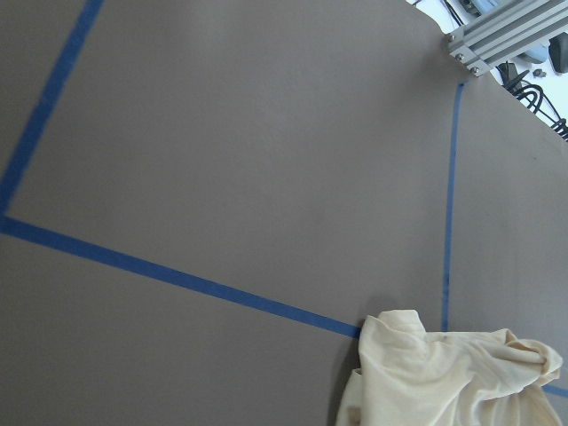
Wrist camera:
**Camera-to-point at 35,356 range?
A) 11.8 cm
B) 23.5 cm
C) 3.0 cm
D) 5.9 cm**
B

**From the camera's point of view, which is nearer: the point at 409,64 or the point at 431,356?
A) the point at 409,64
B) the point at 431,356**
B

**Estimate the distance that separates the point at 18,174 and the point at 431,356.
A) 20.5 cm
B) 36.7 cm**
B

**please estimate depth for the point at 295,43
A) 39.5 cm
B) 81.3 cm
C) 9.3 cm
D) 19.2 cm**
A

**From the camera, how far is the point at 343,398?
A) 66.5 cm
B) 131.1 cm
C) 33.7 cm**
C

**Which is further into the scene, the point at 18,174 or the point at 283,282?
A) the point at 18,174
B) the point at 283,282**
B

